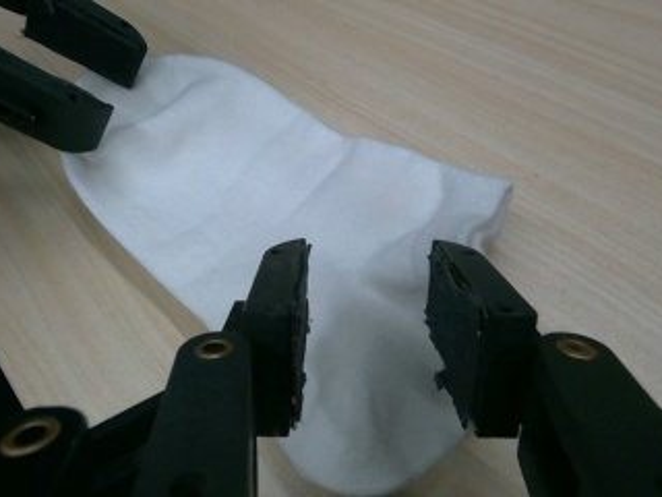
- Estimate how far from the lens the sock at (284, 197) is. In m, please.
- 0.148 meters
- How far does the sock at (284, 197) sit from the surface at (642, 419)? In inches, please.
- 4.5 inches
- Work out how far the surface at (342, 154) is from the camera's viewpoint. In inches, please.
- 6.1 inches
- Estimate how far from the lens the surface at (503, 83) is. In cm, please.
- 16.8 centimeters
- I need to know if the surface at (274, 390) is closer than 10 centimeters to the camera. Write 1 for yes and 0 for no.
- 1
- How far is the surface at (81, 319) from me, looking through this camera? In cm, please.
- 14.7 centimeters
